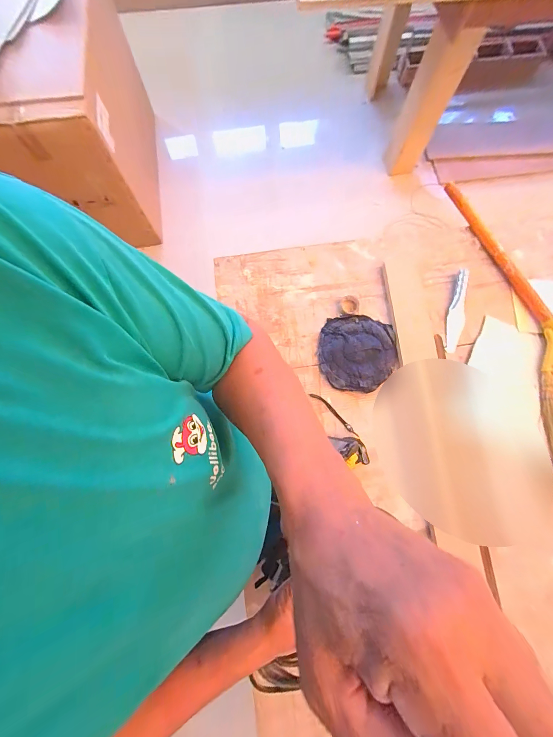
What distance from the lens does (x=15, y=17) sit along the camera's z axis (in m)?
0.987

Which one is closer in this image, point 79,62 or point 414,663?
point 414,663

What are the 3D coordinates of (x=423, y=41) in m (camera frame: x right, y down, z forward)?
(0.944, -2.105, 1.827)

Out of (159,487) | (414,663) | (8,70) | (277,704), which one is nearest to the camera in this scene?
(414,663)

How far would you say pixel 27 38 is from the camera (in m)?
1.072

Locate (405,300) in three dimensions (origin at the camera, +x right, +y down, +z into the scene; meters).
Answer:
(0.299, -0.158, 0.659)

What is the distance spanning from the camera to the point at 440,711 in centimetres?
9.0

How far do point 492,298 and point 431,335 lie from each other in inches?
7.30

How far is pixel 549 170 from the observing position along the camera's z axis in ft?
5.642

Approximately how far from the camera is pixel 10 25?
974 mm

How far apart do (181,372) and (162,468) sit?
0.074 metres

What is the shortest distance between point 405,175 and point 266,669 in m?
2.242

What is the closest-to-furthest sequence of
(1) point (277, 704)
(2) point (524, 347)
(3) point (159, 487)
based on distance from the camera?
(3) point (159, 487)
(1) point (277, 704)
(2) point (524, 347)

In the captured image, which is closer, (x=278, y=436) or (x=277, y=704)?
(x=278, y=436)

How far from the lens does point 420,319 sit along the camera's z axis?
648mm

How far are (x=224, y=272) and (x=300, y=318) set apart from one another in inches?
8.36

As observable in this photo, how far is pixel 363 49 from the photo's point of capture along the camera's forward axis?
72.16 inches

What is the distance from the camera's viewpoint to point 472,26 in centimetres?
111.5

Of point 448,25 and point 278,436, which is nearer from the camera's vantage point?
point 278,436

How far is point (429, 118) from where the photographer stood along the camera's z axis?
1.454 meters

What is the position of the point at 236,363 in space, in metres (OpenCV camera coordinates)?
(-0.039, -0.005, 0.277)

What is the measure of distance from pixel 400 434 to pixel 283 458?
0.467 m

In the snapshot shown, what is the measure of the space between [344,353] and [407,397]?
16.6cm
